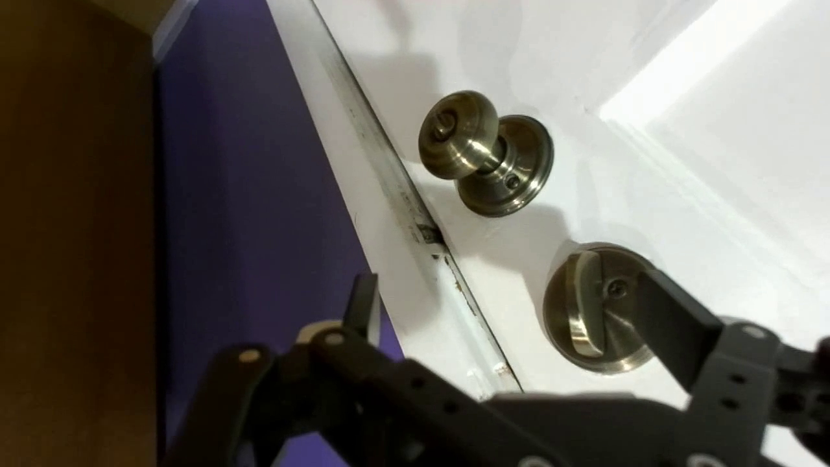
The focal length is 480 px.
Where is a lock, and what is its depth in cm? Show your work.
Location: (589, 307)
Edges: (597, 371), (598, 243)
Span in pixels = sqrt((598 - 597)^2 + (371 - 243)^2) = 128 px
Real span: about 6.2 cm
Depth = focal length * real span / span in pixels = 480 * 6.2 / 128 = 23.2 cm
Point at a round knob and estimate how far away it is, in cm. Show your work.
Location: (459, 128)
Edges: (419, 148), (498, 122)
Span in pixels = sqrt((498 - 419)^2 + (148 - 122)^2) = 83 px
Real span: about 4.7 cm
Depth = focal length * real span / span in pixels = 480 * 4.7 / 83 = 27.2 cm
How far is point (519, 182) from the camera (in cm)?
28.3
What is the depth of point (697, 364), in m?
0.127
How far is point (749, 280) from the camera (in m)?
0.203
